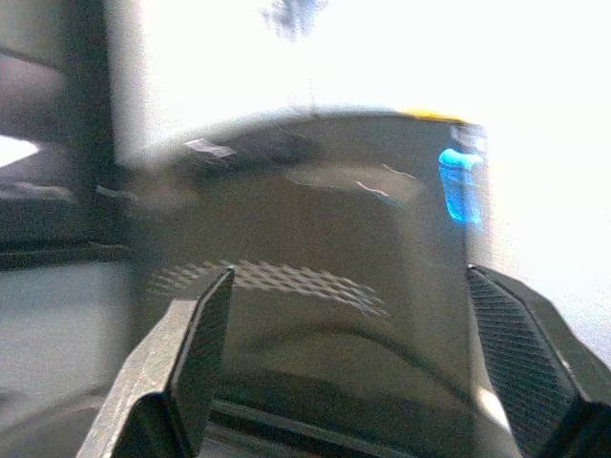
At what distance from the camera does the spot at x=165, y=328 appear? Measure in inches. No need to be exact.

3 inches.

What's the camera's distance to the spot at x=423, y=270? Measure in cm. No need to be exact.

27 centimeters.

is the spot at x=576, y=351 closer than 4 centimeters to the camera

No.

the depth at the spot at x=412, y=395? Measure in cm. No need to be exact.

28 centimeters.

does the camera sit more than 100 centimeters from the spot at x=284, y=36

No.

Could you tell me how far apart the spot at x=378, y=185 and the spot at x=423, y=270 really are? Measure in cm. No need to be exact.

7 centimeters.

